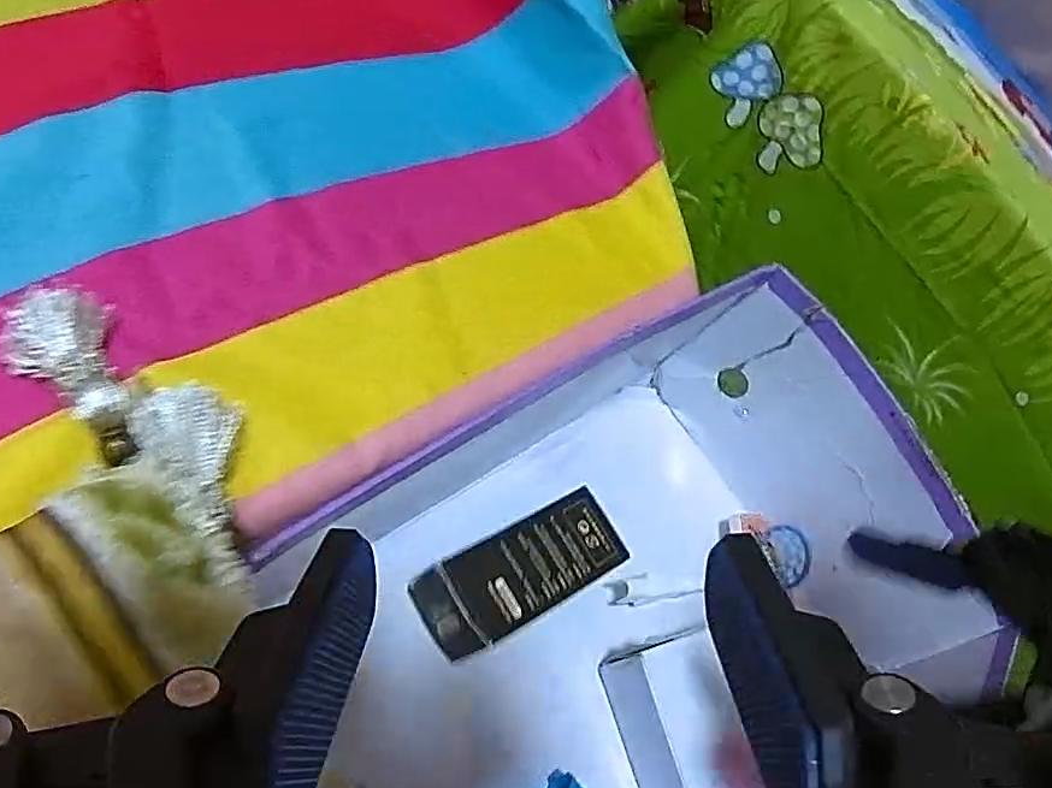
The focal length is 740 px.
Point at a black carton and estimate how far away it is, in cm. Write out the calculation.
Pixel: (520, 585)
Edge pixels: (494, 533), (541, 615)
Apparent size = √((541 − 494)² + (615 − 533)²) = 95 px
Actual size ≈ 3.7 cm
Depth = focal length × actual size / apparent size = 740 × 3.7 / 95 = 28.8 cm
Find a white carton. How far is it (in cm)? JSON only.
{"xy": [652, 735], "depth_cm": 28.5}
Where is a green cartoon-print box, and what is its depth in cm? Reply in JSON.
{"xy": [935, 194], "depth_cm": 43.2}
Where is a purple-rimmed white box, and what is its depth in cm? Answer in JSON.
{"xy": [888, 420], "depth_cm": 34.5}
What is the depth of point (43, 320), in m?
0.159
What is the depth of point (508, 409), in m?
0.235
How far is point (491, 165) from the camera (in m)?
0.301
